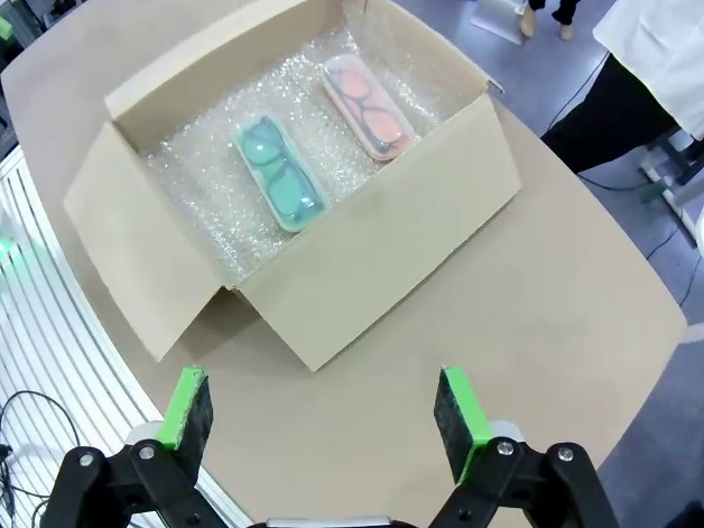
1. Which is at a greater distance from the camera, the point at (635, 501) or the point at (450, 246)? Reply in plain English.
The point at (635, 501), I'd say.
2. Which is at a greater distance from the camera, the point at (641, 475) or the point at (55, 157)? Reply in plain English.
The point at (641, 475), I'd say.
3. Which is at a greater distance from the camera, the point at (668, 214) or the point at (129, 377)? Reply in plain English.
The point at (668, 214), I'd say.
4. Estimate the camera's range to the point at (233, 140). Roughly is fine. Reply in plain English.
It's 48 cm away.
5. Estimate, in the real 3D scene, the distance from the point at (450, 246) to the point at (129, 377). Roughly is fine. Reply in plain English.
Around 50 cm.
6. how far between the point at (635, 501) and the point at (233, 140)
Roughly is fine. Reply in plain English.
Best guess: 174 cm.
